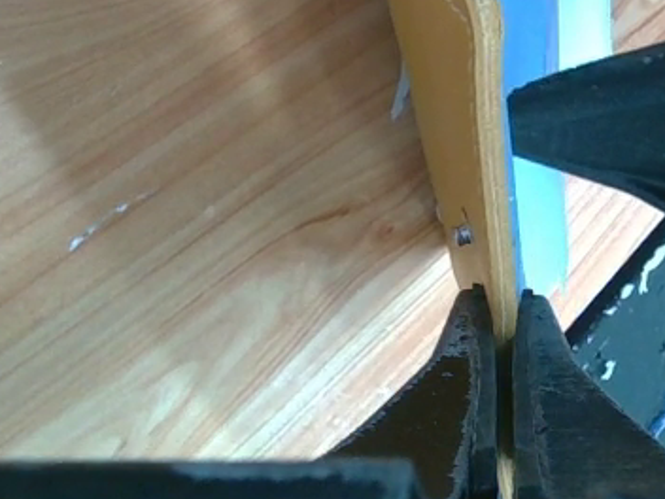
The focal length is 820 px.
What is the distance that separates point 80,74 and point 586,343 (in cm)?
17.6

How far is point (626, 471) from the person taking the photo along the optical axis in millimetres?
71

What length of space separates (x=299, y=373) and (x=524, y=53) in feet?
0.293

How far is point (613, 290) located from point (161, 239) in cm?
15.9

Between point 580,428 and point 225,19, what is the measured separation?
113 millimetres

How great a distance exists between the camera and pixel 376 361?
0.208 meters

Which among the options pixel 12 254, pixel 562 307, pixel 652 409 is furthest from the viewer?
pixel 652 409

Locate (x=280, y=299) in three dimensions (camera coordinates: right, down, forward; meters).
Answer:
(-0.010, 0.011, 0.188)

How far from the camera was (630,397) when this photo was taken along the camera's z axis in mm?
283

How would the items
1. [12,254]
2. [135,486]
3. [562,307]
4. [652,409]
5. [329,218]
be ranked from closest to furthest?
[135,486] < [12,254] < [329,218] < [562,307] < [652,409]

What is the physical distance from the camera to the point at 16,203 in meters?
0.153

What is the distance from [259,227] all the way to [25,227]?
4.5cm

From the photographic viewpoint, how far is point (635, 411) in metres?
0.286

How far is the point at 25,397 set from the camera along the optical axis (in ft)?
0.532

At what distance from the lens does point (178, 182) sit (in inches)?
6.62

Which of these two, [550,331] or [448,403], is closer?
[448,403]

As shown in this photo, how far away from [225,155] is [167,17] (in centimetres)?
2.9

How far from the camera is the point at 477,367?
105mm

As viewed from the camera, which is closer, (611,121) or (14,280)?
(611,121)

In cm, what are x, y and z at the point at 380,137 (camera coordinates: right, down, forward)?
(1.2, -2.6, 19.3)

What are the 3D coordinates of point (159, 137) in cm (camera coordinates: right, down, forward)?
(-3.1, -2.1, 16.4)

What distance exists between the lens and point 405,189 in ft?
0.658

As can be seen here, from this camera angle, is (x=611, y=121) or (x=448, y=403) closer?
(x=448, y=403)
